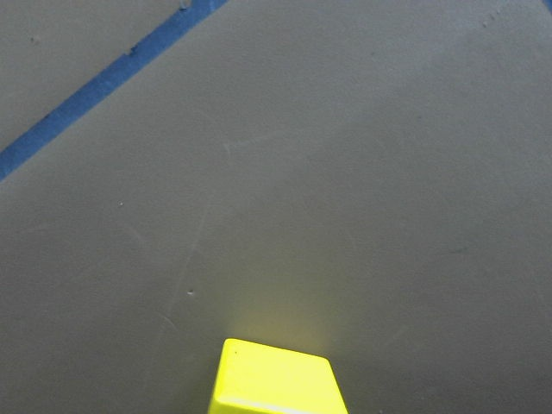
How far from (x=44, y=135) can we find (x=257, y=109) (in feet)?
0.31

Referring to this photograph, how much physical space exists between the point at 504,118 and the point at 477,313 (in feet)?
0.30

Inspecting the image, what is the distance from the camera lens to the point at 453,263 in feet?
0.62

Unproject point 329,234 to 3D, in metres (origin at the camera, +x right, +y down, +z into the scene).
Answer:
(0.025, 0.011, 0.185)

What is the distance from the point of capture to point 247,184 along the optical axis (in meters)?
0.18

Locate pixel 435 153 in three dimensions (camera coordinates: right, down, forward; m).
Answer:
(0.073, -0.025, 0.184)

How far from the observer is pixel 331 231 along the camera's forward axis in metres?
0.18

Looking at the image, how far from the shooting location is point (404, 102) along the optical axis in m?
0.18

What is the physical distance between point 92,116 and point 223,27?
0.231 ft

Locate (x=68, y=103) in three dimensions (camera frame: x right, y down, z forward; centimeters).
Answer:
(-9.2, -4.7, 17.8)

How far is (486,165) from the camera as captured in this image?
18.5 centimetres

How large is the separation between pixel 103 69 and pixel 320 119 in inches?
3.88

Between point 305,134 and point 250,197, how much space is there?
0.04 metres

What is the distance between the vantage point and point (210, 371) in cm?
18.7

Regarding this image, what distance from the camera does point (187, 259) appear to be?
184 mm

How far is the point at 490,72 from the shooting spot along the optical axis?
182mm

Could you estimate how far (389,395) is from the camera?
0.19 meters

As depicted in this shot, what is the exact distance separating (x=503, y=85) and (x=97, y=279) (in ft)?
0.68
